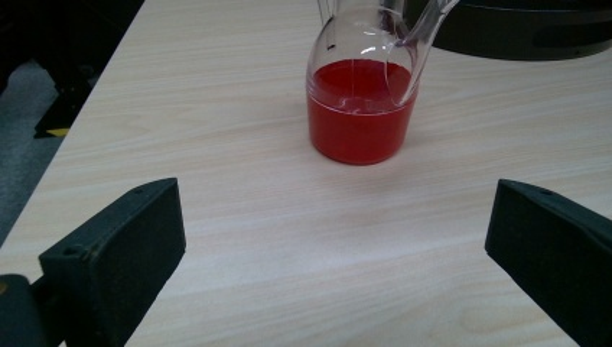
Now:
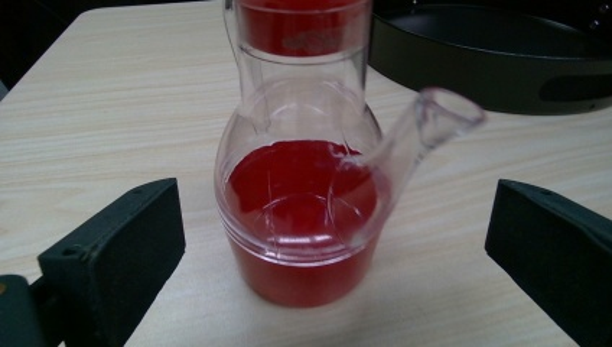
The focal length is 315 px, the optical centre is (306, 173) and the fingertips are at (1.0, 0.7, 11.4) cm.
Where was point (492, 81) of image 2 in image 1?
[494, 32]
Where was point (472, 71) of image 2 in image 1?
[478, 25]
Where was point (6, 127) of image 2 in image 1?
[122, 74]
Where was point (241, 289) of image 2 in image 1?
[316, 157]
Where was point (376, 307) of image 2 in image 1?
[407, 166]
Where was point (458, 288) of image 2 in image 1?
[464, 157]
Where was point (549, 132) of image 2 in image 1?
[540, 71]
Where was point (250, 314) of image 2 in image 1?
[321, 169]
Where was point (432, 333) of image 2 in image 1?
[446, 177]
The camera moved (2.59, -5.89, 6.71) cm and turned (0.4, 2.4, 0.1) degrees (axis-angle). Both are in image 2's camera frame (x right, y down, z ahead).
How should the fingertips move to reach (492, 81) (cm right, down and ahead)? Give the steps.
Same point in image 1: (494, 32)
Lens distortion: small
With the camera's turn undone = (494, 32) rotated by (-0.4, -2.4, -0.1) degrees = (476, 38)
Shift in y = 38 - 81 = -43 px
Pixels from centre = 38 - 173 = -135 px
Depth = (focal length * move down - pixels from centre * move ahead) / shift = (315 * (-5.89) - (-135) * 6.71) / (-43) = (-1855.35 - (-905.85)) / (-43) = -949.5 / (-43) = 22.1 cm
Right of the camera ~ 13.2 cm
Down from the camera ~ -6.6 cm
Offset = (right, down, depth) - fingertips = (13.2, -6.6, 22.1) - (1.0, 0.7, 11.4) = (12.2, -7.3, 10.7) cm
If I closed now, would that point be between the fingertips? no
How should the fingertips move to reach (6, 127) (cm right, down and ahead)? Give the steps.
Same point in image 1: (122, 74)
Lens distortion: small
With the camera's turn undone = (122, 74) rotated by (-0.4, -2.4, -0.1) degrees = (104, 74)
Shift in x = 104 - 6 = 98 px
Pixels from centre = 104 - 306 = -202 px
Depth = (focal length * move right - pixels from centre * move ahead) / shift = (315 * 2.59 - (-202) * 6.71) / 98 = (815.85 - (-1355.42)) / 98 = 2171.27 / 98 = 22.2 cm
Right of the camera ~ -21.4 cm
Down from the camera ~ -3.3 cm
Offset = (right, down, depth) - fingertips = (-21.4, -3.3, 22.2) - (1.0, 0.7, 11.4) = (-22.4, -4.0, 10.8) cm
If I closed now, would that point be between the fingertips? no
